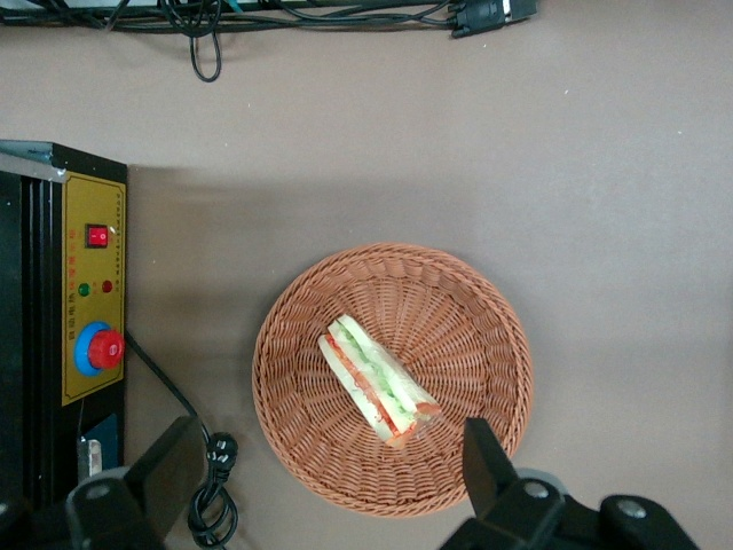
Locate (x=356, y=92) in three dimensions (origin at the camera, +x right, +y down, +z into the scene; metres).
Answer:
(-0.015, -0.214, 0.503)

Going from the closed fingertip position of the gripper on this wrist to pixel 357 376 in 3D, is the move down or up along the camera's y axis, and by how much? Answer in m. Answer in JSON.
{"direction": "down", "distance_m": 0.040}

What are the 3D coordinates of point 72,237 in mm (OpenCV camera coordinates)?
(-293, -43, 435)

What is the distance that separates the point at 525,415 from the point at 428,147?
0.307 metres

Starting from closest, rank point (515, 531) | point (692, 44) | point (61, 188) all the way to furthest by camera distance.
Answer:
point (515, 531) → point (61, 188) → point (692, 44)

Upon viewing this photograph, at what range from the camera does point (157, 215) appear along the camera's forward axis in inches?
20.89

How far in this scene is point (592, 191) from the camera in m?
0.489

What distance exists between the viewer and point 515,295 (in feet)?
1.646

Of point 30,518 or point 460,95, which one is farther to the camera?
point 460,95

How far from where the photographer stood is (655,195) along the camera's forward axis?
1.586 ft

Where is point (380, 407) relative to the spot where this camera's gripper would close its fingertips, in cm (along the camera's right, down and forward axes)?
(2.2, 6.2, 24.0)

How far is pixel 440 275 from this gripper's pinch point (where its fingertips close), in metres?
0.318

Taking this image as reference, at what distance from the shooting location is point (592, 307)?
0.496 metres

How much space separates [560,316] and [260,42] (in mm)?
464

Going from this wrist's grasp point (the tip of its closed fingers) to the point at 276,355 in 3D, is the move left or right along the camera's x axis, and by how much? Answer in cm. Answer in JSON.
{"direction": "left", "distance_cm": 9.0}

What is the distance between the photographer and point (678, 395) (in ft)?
1.622

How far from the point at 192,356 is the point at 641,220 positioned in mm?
541

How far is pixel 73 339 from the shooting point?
44.5cm

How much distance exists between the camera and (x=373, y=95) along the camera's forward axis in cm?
50.2

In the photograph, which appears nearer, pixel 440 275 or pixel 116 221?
pixel 440 275

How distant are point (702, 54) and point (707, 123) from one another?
72 millimetres

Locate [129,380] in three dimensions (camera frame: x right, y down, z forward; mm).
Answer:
(-296, 123, 546)

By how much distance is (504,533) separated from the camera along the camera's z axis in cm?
8.4

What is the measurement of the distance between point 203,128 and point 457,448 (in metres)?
0.471

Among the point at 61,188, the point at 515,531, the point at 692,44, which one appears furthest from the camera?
the point at 692,44

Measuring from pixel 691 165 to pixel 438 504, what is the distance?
0.455 metres

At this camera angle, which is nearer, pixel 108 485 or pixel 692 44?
pixel 108 485
